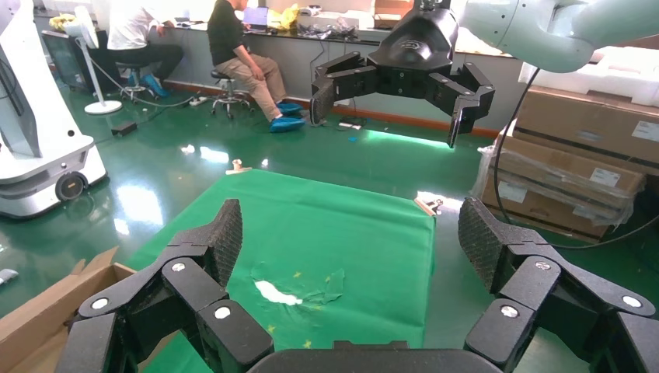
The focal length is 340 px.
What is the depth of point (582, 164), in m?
1.702
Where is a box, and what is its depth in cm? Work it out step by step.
Position in the image: (597, 127)
Edge pixels: (585, 156), (601, 96)
Apparent size = sqrt((601 - 585)^2 + (156 - 96)^2) = 62 px
Actual size: about 29.9 cm
Depth = focal length * actual size / apparent size = 340 * 29.9 / 62 = 164.0 cm
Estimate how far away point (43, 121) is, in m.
1.856
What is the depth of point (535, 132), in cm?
176.9
